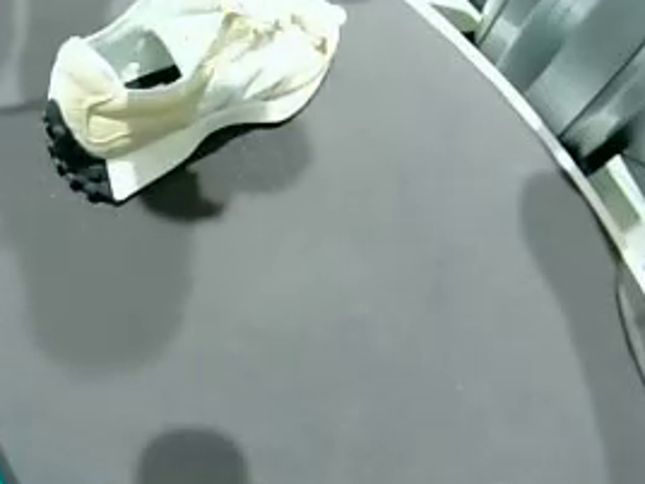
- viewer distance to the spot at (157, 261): 33.8 centimeters.
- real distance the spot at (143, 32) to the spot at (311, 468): 32.9 centimeters.
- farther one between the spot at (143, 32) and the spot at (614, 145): The spot at (614, 145).
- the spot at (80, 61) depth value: 27.2 centimeters.
